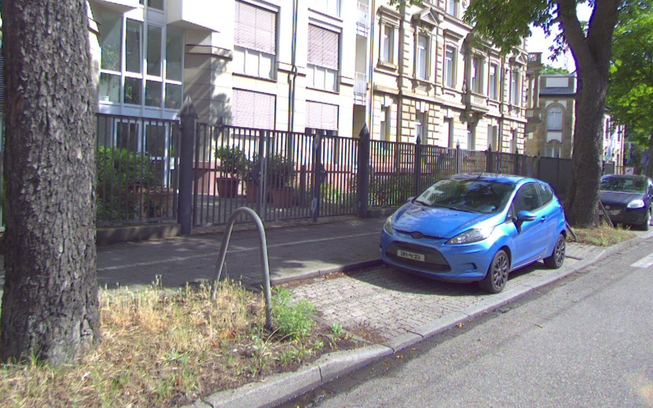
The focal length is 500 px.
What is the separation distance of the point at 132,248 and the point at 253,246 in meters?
1.86

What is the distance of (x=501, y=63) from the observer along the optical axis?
33.6 meters

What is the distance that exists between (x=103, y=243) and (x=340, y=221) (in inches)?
222

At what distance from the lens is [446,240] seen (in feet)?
21.6

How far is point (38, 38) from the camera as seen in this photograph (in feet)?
9.43

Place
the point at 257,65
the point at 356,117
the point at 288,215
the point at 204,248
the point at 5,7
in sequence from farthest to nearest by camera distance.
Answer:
the point at 356,117 → the point at 257,65 → the point at 288,215 → the point at 204,248 → the point at 5,7

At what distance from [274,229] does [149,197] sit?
2531mm

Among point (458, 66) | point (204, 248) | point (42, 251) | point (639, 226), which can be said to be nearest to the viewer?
point (42, 251)

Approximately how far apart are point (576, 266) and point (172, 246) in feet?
21.7

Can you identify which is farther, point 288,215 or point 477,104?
point 477,104

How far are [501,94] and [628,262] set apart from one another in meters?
26.5

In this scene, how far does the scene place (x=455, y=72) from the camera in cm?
2919

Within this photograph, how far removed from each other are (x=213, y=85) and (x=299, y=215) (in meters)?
7.10

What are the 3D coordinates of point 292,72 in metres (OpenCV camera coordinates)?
(-1.30, -4.82, 18.88)

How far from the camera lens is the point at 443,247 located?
656 cm

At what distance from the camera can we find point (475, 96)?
30.2 m

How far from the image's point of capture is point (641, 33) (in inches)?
705

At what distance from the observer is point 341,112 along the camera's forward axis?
21.4 m

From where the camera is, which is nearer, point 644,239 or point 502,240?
point 502,240

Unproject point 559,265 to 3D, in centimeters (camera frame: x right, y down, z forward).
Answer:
(373, 94, 873)

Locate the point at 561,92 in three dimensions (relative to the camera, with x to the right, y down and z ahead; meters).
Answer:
(20.29, -9.40, 46.05)

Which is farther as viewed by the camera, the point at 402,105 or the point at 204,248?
the point at 402,105

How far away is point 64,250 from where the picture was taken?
684 centimetres
